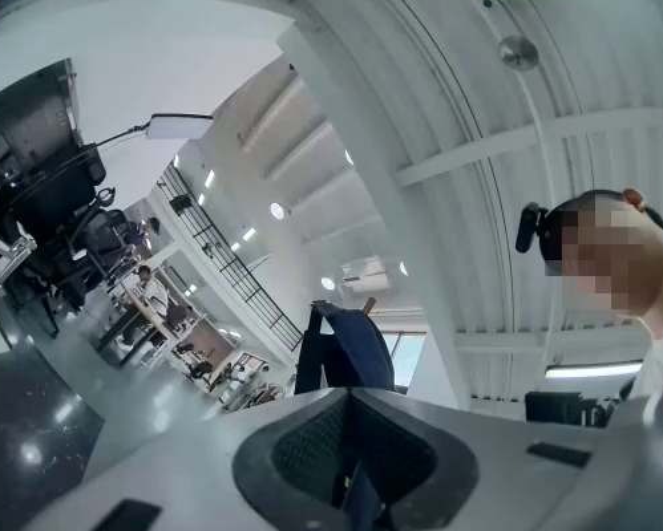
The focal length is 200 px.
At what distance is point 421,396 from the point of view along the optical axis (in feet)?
10.83

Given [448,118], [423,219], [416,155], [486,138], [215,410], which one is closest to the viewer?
[486,138]

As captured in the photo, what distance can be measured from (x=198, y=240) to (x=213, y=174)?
7.786ft

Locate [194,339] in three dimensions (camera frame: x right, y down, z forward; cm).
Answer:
(-516.8, 262.0, 643.9)

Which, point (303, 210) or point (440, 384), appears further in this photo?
point (303, 210)

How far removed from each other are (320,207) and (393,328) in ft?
14.29

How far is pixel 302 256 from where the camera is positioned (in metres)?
7.65

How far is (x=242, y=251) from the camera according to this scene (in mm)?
7002

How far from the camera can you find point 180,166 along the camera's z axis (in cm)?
587.0

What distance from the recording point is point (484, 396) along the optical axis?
2.49 metres

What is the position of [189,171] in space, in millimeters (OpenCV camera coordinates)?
(-4929, -3334, 6020)

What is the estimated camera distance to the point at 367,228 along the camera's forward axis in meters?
5.68

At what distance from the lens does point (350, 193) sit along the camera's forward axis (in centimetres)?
549.4

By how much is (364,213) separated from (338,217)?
2.992ft

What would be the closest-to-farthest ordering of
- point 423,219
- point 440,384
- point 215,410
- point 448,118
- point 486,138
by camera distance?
point 486,138 < point 448,118 < point 423,219 < point 440,384 < point 215,410

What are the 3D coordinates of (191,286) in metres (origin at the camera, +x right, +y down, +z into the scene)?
(-4.986, 0.630, 6.415)

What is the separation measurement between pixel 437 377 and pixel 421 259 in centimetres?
332.4

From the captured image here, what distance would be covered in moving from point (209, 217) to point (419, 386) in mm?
7985

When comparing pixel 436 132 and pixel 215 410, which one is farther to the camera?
pixel 215 410

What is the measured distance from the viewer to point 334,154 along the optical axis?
5247mm

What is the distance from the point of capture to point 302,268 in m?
7.69

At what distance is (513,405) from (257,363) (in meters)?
7.46

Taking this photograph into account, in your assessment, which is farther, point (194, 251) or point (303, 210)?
point (303, 210)
